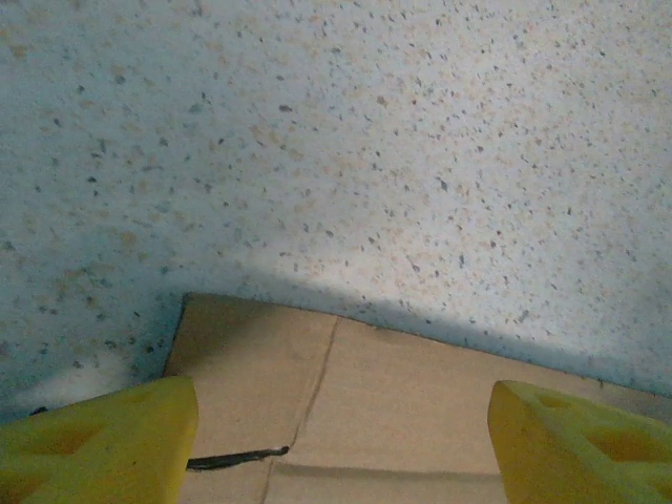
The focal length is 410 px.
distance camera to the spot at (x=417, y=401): 157 mm.
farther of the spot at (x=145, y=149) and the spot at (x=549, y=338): The spot at (x=549, y=338).
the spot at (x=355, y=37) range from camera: 148 mm.
